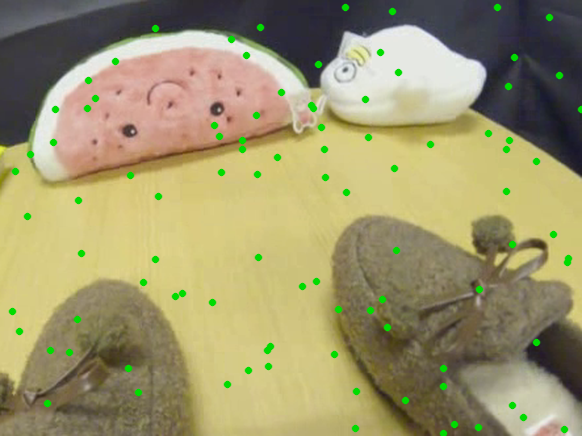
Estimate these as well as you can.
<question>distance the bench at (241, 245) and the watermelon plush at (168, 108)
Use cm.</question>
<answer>~19.5 centimetres</answer>
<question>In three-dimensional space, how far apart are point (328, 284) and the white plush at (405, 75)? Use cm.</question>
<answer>Around 29.9 centimetres.</answer>
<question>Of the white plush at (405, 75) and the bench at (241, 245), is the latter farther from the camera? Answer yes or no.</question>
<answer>No.</answer>
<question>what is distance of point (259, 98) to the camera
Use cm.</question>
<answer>Estimated at 43.8 centimetres.</answer>
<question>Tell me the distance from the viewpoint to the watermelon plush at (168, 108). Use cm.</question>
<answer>The camera is 40.4 centimetres from the watermelon plush at (168, 108).</answer>
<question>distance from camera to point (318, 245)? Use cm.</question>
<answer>I'd estimate 31.4 centimetres.</answer>
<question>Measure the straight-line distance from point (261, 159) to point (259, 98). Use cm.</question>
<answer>It's about 7.5 centimetres.</answer>
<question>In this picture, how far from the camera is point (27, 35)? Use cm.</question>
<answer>It's roughly 54.3 centimetres from the lens.</answer>
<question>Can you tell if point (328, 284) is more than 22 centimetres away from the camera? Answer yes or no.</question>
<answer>Yes.</answer>
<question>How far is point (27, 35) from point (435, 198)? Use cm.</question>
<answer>I'd say 66.5 centimetres.</answer>
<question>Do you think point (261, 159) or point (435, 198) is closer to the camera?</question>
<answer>Point (435, 198) is closest.</answer>
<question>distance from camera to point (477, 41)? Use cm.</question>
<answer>About 78.7 centimetres from the camera.</answer>
